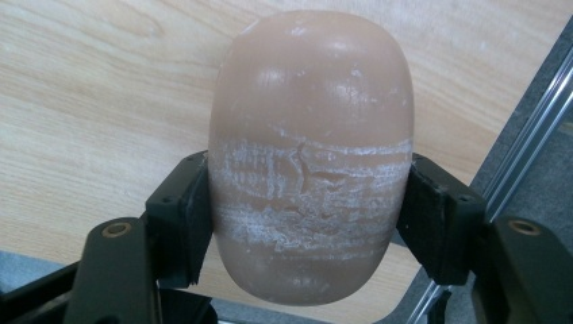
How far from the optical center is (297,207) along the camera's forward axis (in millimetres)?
75

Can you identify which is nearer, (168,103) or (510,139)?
(168,103)

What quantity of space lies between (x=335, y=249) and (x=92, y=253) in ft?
0.183

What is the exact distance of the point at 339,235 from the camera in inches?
3.03

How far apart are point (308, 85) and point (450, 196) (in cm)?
4.3

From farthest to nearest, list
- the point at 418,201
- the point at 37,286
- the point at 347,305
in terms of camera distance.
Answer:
the point at 347,305, the point at 418,201, the point at 37,286

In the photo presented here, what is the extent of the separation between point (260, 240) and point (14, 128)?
0.126 metres

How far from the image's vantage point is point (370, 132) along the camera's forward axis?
71 mm

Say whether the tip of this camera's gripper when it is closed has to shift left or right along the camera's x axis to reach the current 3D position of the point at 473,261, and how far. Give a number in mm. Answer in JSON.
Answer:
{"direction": "right", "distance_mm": 37}

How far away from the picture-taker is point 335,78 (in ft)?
0.220

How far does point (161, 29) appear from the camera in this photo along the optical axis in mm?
111

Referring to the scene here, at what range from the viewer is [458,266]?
7.3 centimetres

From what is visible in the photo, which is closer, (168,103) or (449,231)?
(449,231)

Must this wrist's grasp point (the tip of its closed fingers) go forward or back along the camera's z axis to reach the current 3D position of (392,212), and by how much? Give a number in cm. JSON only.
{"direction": "back", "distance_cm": 3.2}

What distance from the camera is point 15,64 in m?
0.116

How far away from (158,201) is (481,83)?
131mm

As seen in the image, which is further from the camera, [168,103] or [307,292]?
[168,103]

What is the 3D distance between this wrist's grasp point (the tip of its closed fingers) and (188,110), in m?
0.059

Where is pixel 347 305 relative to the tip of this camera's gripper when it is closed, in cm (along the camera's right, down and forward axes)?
(2.7, 7.7, 5.7)

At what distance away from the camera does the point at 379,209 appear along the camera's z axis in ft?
0.254

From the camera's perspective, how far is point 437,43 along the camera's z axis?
0.116 metres

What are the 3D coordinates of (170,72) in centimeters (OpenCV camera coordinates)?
(-4.6, -3.6, 11.8)

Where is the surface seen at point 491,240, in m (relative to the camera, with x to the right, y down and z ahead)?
(0.046, 0.018, 0.065)

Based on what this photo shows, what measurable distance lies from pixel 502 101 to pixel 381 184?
0.091m

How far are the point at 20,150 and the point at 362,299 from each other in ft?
0.614

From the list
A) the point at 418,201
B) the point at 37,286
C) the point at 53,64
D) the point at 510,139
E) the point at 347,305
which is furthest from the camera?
the point at 510,139

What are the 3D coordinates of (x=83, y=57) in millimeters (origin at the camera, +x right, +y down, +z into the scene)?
(-80, -41, 115)
